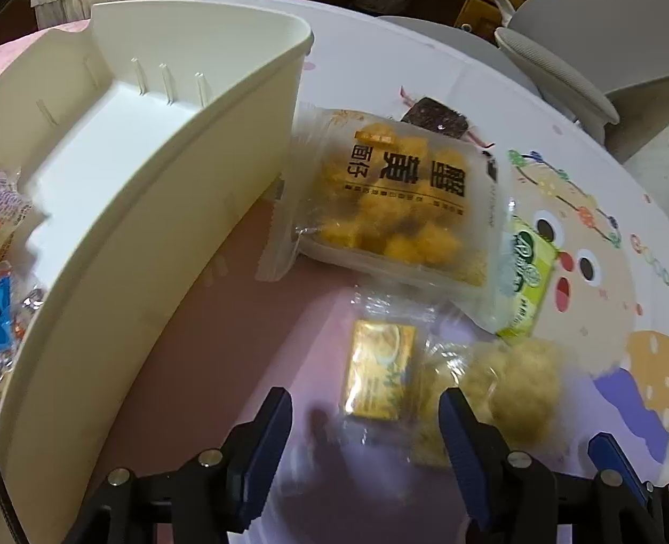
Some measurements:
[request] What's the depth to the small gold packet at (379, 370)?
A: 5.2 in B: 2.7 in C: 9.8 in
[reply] A
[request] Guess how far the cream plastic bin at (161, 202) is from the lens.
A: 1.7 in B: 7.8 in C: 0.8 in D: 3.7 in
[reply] D
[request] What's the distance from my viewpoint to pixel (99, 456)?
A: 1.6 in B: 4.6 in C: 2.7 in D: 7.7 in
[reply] B
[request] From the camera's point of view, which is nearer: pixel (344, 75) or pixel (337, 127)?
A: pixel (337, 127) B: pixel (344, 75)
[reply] A
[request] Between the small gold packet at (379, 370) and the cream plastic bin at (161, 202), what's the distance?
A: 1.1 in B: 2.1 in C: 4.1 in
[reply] C
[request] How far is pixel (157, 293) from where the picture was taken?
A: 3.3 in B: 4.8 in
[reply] B
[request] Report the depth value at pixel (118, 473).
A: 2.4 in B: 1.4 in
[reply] A
